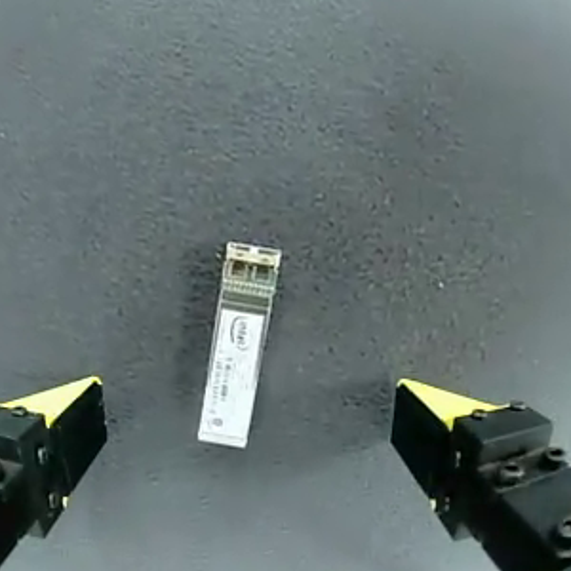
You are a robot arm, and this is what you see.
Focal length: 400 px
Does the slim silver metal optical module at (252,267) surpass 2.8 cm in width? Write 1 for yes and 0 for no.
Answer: 0
